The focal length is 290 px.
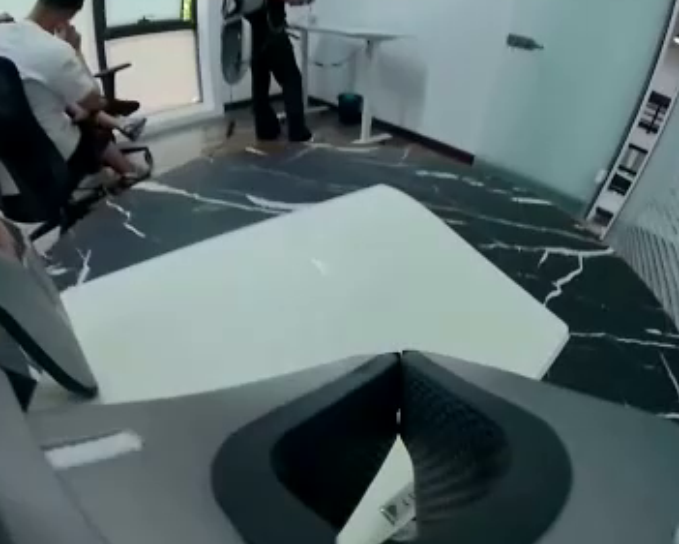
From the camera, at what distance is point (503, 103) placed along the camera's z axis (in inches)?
54.15

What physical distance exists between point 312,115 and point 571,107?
215.6 centimetres

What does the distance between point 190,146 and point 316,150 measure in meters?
2.05

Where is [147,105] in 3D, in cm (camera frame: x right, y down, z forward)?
(-184.3, -141.3, 229.6)

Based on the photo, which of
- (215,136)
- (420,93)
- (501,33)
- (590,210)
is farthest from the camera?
(215,136)

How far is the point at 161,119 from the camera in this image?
90.04 inches

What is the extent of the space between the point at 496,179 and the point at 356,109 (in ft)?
7.29

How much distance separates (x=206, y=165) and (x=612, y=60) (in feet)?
6.14

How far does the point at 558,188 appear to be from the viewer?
57.41 inches

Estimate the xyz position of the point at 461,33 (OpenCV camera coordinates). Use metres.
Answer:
(0.733, -1.526, 1.384)

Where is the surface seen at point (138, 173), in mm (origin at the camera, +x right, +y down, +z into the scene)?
(-1312, -565, 1703)

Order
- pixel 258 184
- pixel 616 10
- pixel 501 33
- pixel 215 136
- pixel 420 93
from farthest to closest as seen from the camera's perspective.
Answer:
pixel 215 136, pixel 420 93, pixel 501 33, pixel 616 10, pixel 258 184

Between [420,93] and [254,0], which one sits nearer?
[254,0]

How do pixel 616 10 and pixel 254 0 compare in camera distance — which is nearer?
pixel 616 10

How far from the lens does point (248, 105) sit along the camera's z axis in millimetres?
2695

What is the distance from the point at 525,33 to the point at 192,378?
193.8 cm

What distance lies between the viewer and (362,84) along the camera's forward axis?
86.75 inches

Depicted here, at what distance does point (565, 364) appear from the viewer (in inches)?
8.63

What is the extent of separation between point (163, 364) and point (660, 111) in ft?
7.80

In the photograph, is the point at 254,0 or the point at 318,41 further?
the point at 318,41

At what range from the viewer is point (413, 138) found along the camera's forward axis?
2132 mm

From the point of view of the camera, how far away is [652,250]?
0.43 m

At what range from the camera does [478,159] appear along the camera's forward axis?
1.70m
